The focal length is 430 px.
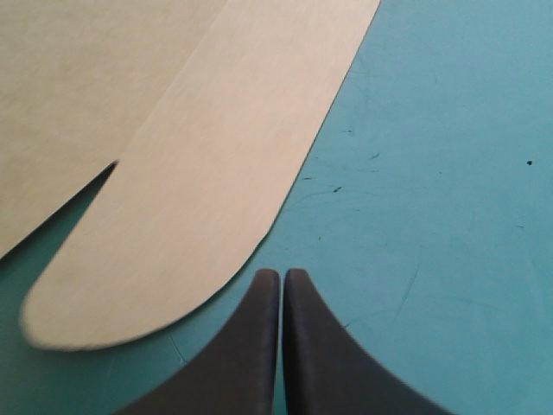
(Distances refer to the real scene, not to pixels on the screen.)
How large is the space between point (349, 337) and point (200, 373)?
0.03 meters

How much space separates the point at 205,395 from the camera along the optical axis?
0.06 meters

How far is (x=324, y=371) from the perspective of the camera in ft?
0.23

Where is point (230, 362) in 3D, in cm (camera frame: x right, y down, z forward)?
(-0.8, 3.0, 7.4)

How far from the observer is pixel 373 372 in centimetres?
7.2

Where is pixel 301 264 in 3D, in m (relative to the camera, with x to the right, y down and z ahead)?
(0.012, 0.036, 0.199)

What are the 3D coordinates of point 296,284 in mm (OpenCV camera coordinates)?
(5, 24, 107)

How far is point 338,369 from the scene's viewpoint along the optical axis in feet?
0.24

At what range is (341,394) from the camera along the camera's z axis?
64 mm

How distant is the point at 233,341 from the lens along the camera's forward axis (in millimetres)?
81

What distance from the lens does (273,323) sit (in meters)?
0.09

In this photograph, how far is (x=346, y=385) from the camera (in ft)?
0.22

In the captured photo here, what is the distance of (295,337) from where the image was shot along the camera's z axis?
0.280 ft
